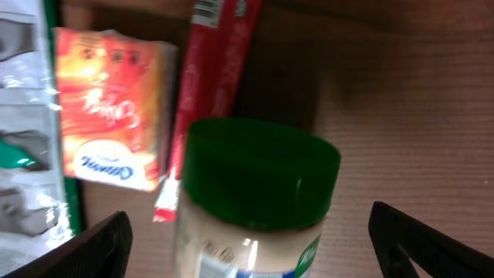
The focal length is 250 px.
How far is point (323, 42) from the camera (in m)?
0.128
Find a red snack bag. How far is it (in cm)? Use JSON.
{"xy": [224, 18], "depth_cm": 12.0}
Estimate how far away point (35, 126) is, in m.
0.140
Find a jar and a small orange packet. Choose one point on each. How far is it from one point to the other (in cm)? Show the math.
Jar: pixel (259, 173), depth ≈ 8.0 cm
Small orange packet: pixel (113, 66), depth ≈ 11.3 cm
Gap across the image ≈ 7.7 cm
Depth gap = 11.3 − 8.0 = 3.3 cm
Total distance = √(gap across the image² + depth gap²) = √(7.7² + 3.3²) = 8.4 cm
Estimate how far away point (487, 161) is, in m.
0.136
